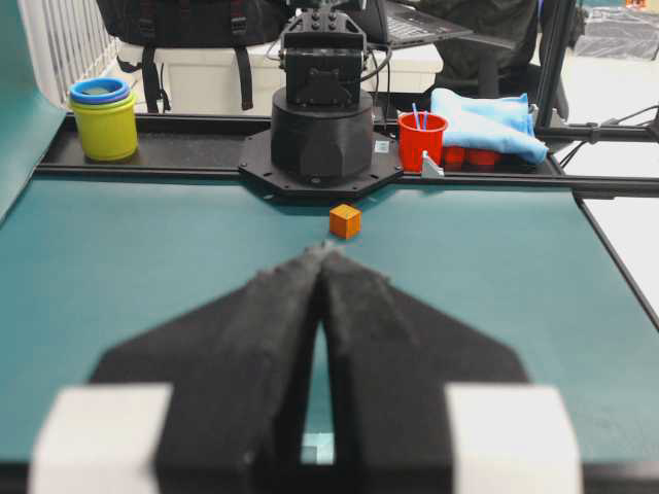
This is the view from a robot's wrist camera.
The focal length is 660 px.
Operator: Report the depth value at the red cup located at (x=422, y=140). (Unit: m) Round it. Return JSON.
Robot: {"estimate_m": 0.80}
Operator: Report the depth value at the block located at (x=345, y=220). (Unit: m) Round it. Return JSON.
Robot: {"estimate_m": 0.68}
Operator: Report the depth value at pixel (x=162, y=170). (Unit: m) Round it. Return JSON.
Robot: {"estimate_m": 0.82}
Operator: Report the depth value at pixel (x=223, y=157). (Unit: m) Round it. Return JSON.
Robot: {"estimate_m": 0.87}
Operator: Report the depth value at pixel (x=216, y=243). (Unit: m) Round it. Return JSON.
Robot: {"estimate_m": 0.69}
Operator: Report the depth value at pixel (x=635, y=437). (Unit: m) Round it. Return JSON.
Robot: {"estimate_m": 0.46}
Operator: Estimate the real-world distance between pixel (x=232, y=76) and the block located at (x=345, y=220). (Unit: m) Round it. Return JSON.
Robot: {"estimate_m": 0.76}
